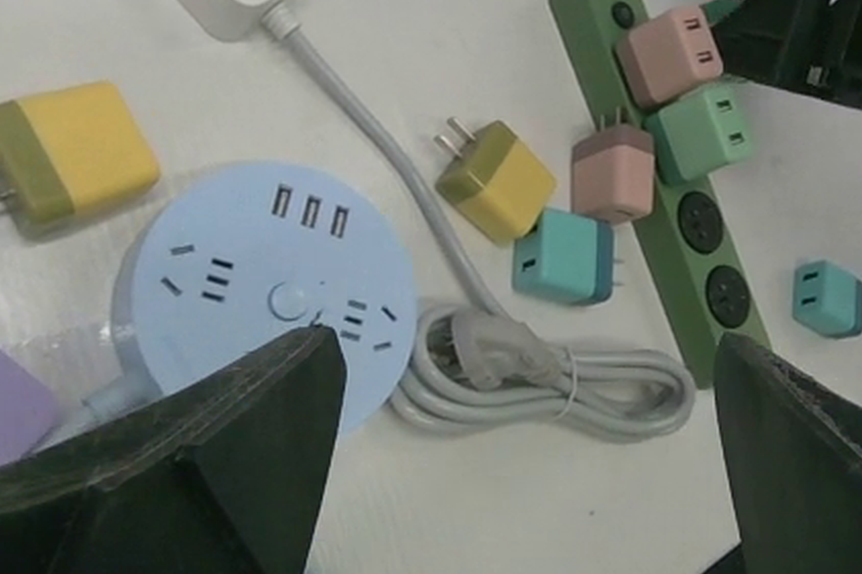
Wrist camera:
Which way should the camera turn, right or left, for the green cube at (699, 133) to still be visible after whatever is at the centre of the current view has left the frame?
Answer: Right
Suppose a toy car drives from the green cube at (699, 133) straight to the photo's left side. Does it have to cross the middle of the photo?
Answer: Yes
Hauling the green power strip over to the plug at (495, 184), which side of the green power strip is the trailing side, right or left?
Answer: Right
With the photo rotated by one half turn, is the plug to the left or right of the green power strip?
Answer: Right
